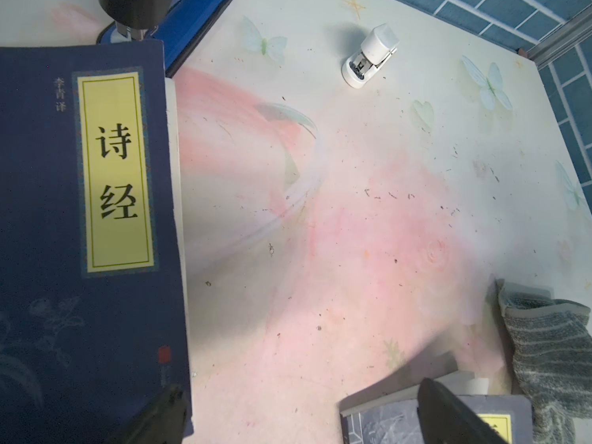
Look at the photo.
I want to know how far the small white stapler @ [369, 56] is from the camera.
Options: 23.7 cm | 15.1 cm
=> 23.7 cm
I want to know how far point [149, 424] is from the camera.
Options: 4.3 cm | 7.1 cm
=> 7.1 cm
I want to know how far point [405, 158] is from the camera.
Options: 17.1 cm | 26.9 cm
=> 26.9 cm
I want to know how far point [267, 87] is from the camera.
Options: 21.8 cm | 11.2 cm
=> 21.8 cm
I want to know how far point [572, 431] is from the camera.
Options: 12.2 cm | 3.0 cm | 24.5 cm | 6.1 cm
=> 24.5 cm
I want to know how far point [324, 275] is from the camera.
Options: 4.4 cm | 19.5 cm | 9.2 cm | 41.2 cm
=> 19.5 cm
